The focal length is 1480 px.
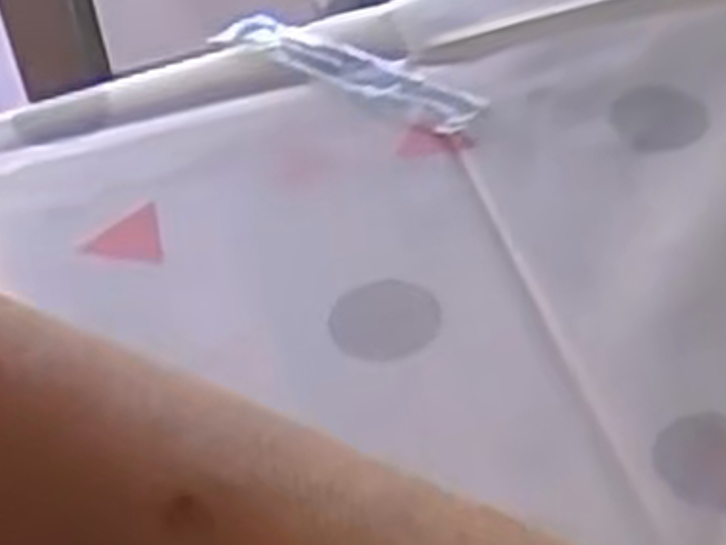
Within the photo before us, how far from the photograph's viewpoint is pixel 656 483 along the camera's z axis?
1.257 feet

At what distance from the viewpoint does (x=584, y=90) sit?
489mm

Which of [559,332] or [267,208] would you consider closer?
[559,332]

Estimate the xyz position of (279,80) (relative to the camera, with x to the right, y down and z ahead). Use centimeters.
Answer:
(-2.8, -6.5, 50.3)

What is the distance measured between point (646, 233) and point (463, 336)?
2.65 inches

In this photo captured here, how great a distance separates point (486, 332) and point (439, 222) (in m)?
0.047

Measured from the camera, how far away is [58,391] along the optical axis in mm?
275

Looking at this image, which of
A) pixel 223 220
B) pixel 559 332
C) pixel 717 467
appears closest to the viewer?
pixel 717 467

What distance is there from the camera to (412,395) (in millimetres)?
409

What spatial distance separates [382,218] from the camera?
0.455 m

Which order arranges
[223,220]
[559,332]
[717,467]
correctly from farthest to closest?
[223,220] > [559,332] > [717,467]

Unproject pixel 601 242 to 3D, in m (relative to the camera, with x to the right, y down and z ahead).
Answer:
(0.072, -0.009, 0.442)

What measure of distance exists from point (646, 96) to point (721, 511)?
163 millimetres

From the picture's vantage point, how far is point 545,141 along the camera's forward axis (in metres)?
0.473

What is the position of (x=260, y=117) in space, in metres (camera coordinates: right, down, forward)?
(-0.033, -0.051, 0.491)

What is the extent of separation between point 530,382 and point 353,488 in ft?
0.481

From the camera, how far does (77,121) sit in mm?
501

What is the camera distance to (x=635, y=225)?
1.460 feet

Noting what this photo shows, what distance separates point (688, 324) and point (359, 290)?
97mm

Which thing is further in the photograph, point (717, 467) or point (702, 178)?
point (702, 178)

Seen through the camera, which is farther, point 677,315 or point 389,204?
point 389,204

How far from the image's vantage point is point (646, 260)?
433 millimetres
